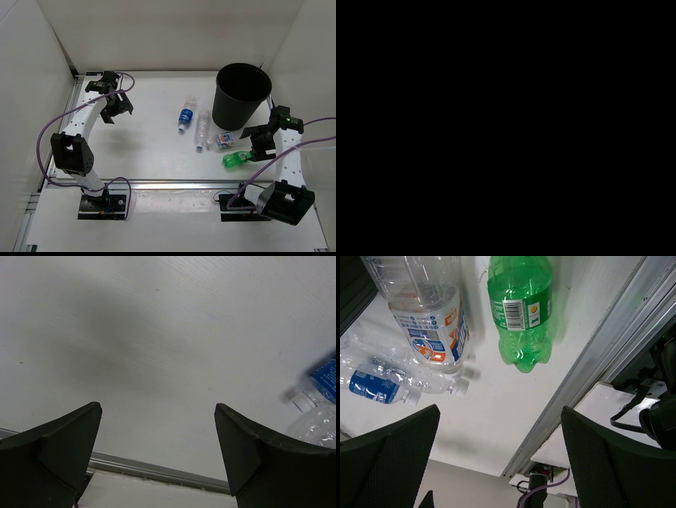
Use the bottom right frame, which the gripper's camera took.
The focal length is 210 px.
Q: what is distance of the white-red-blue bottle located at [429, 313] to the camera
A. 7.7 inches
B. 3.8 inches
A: A.
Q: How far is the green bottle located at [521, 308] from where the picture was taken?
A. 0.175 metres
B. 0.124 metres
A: A.
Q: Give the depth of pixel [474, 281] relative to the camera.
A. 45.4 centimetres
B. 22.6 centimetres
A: B.
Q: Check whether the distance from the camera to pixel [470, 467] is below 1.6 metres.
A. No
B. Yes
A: B.
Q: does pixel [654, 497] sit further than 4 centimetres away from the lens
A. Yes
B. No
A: A.
